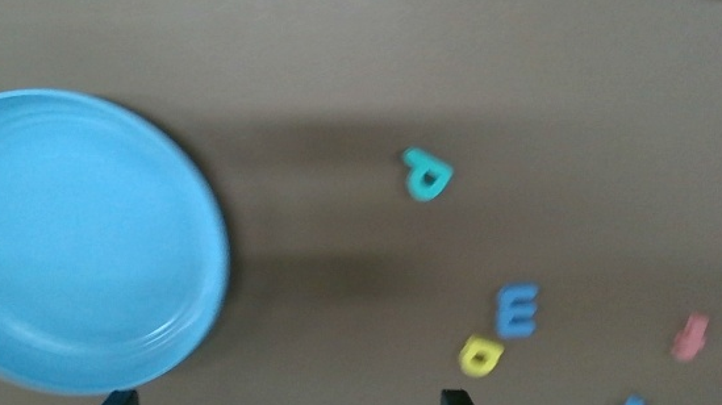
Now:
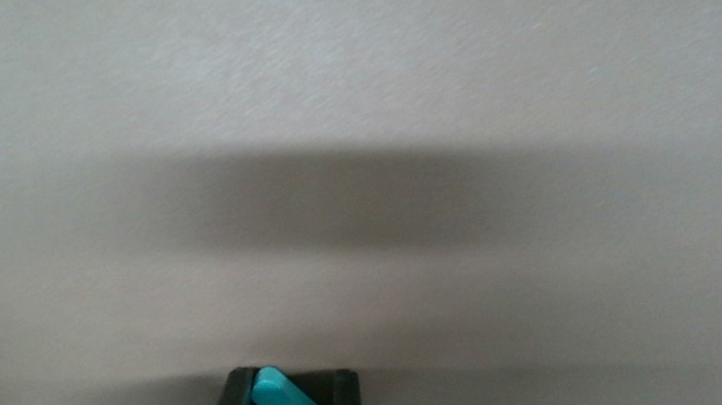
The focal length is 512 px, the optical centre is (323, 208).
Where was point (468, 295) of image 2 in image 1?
[504, 126]
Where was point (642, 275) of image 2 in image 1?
[585, 120]
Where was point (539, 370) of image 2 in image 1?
[534, 165]
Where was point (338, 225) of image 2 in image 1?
[446, 89]
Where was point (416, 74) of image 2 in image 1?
[490, 16]
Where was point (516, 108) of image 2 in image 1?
[535, 36]
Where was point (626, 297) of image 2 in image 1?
[577, 131]
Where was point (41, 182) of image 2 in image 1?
[304, 61]
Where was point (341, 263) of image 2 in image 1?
[446, 108]
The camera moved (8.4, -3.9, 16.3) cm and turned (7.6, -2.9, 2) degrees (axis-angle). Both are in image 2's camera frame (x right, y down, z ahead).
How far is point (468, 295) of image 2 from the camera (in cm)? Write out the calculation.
In image 1: (504, 126)
Lens distortion: small
With the camera's turn undone = (504, 126) rotated by (-7.6, 2.9, -2) degrees = (529, 187)
Shift in y = 187 − 295 = -108 px
Pixels from centre = 187 − 208 = -21 px
Depth = (focal length × move down − pixels from centre × move ahead) ÷ shift = (512 × (-3.9) − (-21) × 16.3) ÷ (-108) = (-1996.8 − (-342.3)) ÷ (-108) = -1654.5 ÷ (-108) = 15.3 cm
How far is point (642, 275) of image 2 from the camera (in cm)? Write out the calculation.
In image 1: (585, 120)
Lens distortion: small
With the camera's turn undone = (585, 120) rotated by (-7.6, 2.9, -2) degrees = (612, 178)
Shift in y = 178 − 275 = -97 px
Pixels from centre = 178 − 208 = -30 px
Depth = (focal length × move down − pixels from centre × move ahead) ÷ shift = (512 × (-3.9) − (-30) × 16.3) ÷ (-97) = (-1996.8 − (-489)) ÷ (-97) = -1507.8 ÷ (-97) = 15.5 cm
